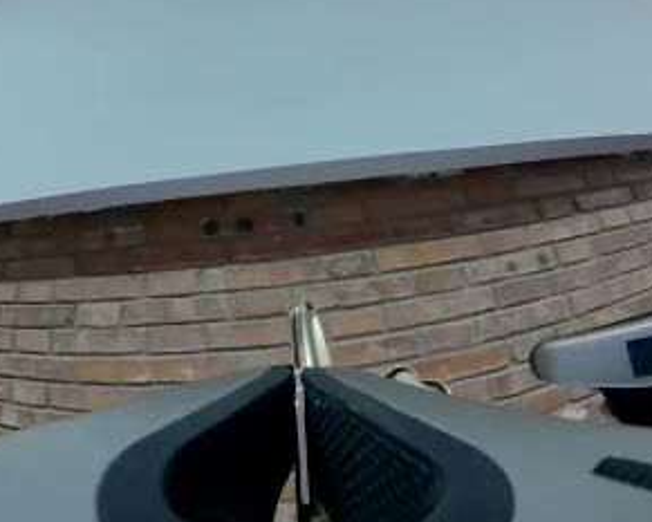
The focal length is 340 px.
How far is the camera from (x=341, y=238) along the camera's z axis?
2.403 feet

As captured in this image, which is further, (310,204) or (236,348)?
(310,204)

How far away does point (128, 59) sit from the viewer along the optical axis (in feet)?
2.203

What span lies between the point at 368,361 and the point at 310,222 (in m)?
0.315

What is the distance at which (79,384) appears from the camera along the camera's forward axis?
2.083ft

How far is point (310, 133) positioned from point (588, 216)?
75.5cm

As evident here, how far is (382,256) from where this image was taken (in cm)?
72.7

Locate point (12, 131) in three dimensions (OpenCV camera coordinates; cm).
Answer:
(-80.2, -30.1, 61.7)

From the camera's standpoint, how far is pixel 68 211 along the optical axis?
2.159 ft

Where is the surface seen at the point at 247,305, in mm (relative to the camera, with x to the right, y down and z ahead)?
(-160, 95, 691)

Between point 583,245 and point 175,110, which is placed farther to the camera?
point 583,245

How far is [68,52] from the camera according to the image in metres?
0.677

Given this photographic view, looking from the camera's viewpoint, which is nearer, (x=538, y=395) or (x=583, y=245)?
(x=538, y=395)

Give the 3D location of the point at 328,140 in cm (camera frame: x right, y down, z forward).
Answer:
(0.6, -23.6, 63.1)

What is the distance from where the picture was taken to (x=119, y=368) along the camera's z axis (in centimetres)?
64.8

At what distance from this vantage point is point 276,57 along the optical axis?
0.680m

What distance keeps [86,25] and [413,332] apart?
1209mm

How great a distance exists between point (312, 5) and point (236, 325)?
0.818 metres

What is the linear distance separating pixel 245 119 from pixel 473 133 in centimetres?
48.2

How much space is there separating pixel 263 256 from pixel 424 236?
357mm

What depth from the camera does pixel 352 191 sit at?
0.759 metres
